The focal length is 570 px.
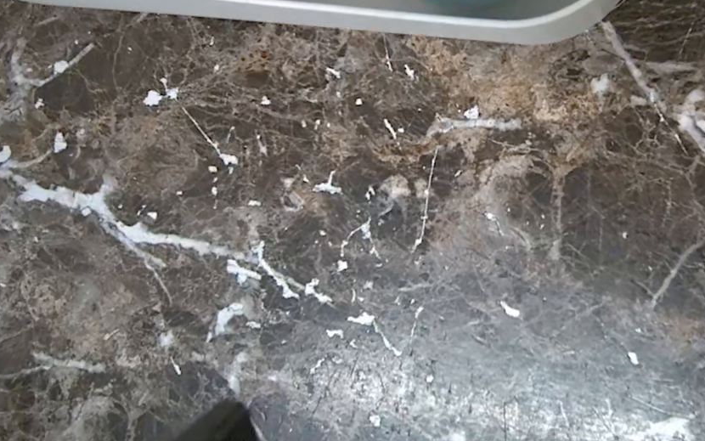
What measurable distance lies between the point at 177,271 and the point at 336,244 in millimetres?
91

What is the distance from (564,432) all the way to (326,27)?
0.693ft

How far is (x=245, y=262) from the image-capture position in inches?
12.90

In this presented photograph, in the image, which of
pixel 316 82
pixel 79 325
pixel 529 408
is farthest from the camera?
pixel 79 325

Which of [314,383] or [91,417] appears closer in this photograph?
[314,383]

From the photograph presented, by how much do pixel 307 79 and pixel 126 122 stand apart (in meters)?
0.109

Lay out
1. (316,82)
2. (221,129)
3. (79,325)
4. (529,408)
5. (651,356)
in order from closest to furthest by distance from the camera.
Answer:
1. (651,356)
2. (529,408)
3. (316,82)
4. (221,129)
5. (79,325)

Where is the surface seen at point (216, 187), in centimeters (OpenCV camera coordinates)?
(-6.5, -1.9, 33.3)

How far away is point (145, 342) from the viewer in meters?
0.361

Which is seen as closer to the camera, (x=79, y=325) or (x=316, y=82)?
(x=316, y=82)

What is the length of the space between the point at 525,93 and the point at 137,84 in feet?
0.701

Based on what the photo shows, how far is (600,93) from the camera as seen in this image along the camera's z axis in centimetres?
23.2

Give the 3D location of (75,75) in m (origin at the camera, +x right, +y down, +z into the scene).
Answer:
(-0.145, -0.080, 0.371)

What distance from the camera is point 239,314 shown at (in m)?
0.332

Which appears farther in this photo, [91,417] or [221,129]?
[91,417]

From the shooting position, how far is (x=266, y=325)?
0.325 meters

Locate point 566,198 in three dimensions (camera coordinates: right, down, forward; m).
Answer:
(0.094, -0.007, 0.245)

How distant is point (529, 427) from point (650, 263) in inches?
3.46

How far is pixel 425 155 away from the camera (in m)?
0.276

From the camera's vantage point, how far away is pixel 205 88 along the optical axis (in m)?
0.331

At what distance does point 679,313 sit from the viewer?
227mm

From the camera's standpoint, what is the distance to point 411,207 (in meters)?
0.282

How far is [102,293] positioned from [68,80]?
0.364ft
